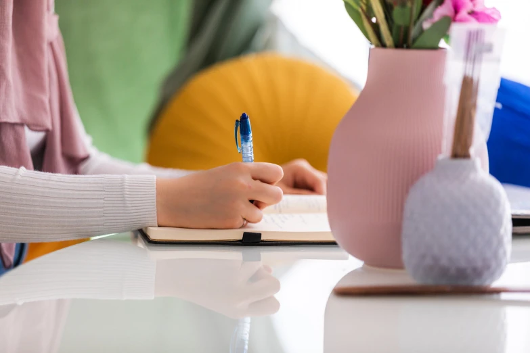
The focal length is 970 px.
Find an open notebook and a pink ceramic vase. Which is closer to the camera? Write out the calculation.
Open notebook: pixel (242, 252), depth ≈ 107.4 cm
Pink ceramic vase: pixel (386, 151), depth ≈ 91.2 cm
Comparison: 91.2 < 107.4
Answer: pink ceramic vase
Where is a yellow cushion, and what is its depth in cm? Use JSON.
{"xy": [269, 104], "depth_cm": 214.5}
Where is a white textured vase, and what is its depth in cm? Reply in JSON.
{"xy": [456, 226], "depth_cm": 83.3}
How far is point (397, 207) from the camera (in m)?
0.914
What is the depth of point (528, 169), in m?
1.683
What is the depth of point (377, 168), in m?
0.914
